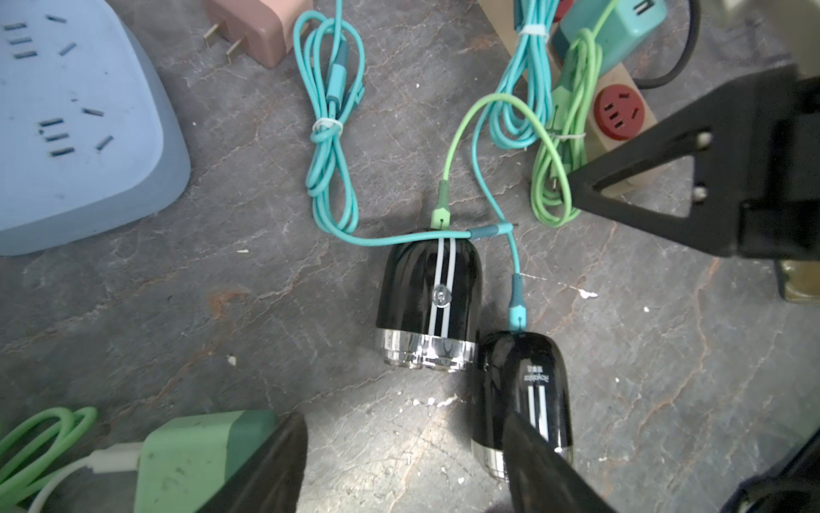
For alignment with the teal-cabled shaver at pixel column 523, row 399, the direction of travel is right.
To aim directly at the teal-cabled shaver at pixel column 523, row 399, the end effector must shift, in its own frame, down.
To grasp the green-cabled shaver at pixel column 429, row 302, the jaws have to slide right.
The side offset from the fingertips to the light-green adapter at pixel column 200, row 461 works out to 8.4 cm left.
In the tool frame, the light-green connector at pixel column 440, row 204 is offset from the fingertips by 2.0 cm right, 3.9 cm up and 10.2 cm forward.
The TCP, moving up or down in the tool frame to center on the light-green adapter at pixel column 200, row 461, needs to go 3.2 cm down.
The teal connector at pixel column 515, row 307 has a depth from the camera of 17.0 cm.
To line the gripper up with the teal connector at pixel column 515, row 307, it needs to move 6.4 cm right.
